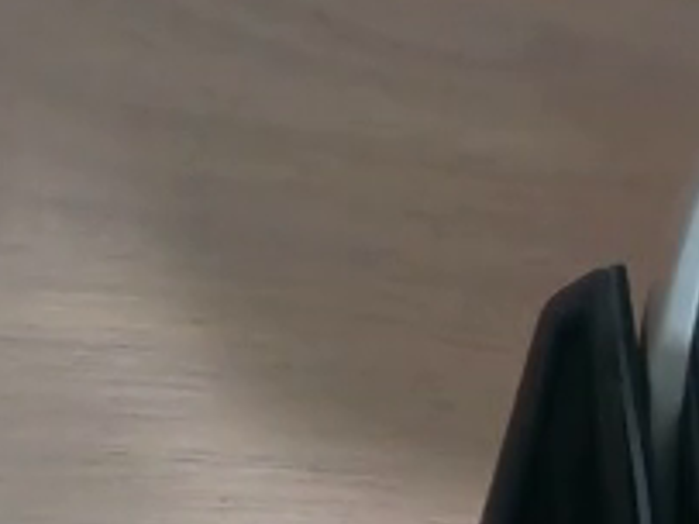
Kindly provide the distance between point (x=449, y=425) and point (x=25, y=356).
(A) 93 mm
(B) 61 mm
(B)
i need the depth for point (x=483, y=15)
(A) 117 mm
(B) 78 mm
(C) 176 mm
(C)
Answer this for the image: point (x=25, y=356) closer to the camera than point (x=535, y=215)?
(A) Yes
(B) No
(A)
Given 400 mm, is point (x=87, y=187) nearer the camera than that?
(A) No
(B) Yes
(B)
depth from camera for point (x=346, y=15)
(A) 167 mm
(B) 95 mm
(A)
Judging from the image, how far is point (x=483, y=15) from point (x=535, y=215)?
(A) 31 mm
(B) 7 mm
(C) 3 mm
(D) 15 mm
(A)
If you stretched a string from point (x=87, y=187) straight to point (x=346, y=15), how long would it be?
(A) 14 mm
(B) 25 mm
(C) 80 mm
(D) 45 mm
(D)
What's the range from the camera to point (x=449, y=425)?
(A) 171 mm
(B) 251 mm
(C) 369 mm
(A)
